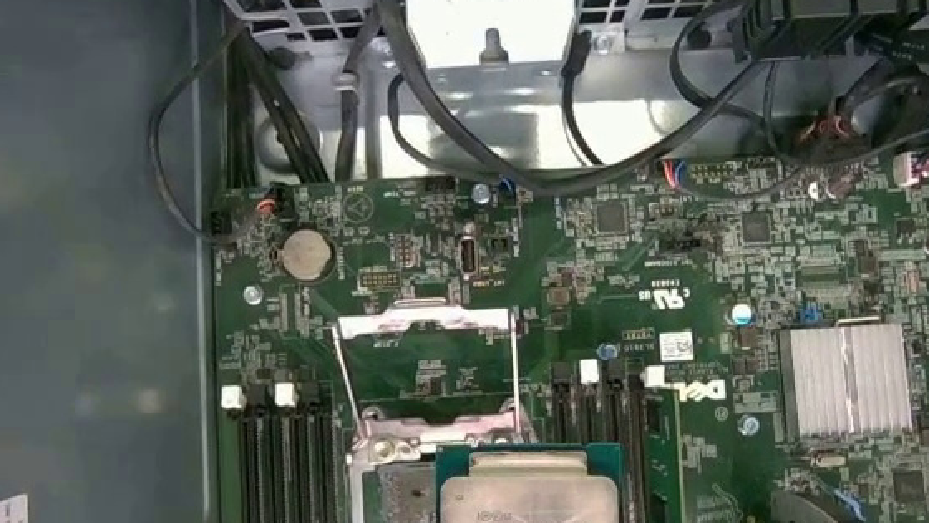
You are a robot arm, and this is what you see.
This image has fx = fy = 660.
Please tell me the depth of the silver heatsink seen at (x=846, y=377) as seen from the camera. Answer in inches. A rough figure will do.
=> The depth is 10 in.
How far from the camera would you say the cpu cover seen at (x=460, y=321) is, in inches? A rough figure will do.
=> Estimated at 10 in.
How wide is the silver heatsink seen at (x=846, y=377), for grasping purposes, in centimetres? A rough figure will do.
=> 5 cm wide.
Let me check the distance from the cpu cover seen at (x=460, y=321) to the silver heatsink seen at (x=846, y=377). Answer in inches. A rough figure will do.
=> They're about 6 in apart.
